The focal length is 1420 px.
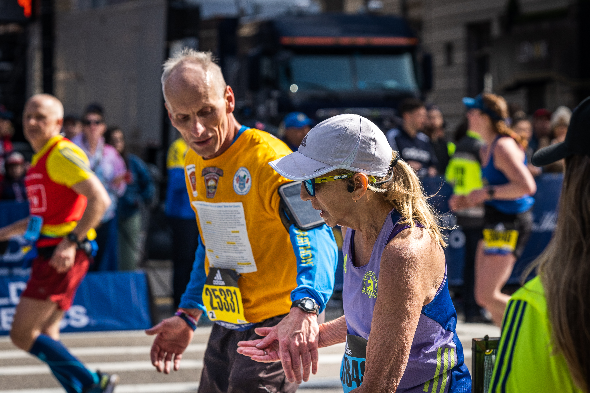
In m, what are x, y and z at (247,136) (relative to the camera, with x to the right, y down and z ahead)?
(-0.21, -0.26, 6.28)

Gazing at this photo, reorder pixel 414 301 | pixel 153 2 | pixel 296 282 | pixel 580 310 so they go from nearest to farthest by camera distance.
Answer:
pixel 580 310 → pixel 414 301 → pixel 296 282 → pixel 153 2

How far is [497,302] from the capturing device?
1127cm

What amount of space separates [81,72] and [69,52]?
27.7 inches

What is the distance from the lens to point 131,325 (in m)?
13.9

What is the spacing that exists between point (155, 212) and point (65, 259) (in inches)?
418

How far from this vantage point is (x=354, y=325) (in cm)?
467

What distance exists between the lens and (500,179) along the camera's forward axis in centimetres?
1227

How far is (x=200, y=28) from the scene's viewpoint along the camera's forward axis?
957 inches

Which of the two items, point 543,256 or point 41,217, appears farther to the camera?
point 41,217

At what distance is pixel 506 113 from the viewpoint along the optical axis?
12.3 metres

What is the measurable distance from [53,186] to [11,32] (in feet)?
69.7

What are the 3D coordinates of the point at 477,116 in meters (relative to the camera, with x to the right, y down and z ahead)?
(1.61, -0.70, 12.48)

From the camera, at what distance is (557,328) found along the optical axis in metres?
2.77

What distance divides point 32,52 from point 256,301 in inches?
968

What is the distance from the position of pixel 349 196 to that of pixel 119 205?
41.9 feet

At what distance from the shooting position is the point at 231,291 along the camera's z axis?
20.0ft

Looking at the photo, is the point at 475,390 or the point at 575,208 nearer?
the point at 575,208

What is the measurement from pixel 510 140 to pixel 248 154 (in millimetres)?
6258

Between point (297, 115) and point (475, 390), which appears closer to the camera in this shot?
point (475, 390)

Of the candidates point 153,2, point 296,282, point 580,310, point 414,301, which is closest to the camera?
point 580,310

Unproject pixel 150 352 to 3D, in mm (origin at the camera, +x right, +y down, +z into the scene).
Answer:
(-744, 803, 7289)

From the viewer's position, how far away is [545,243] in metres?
16.6
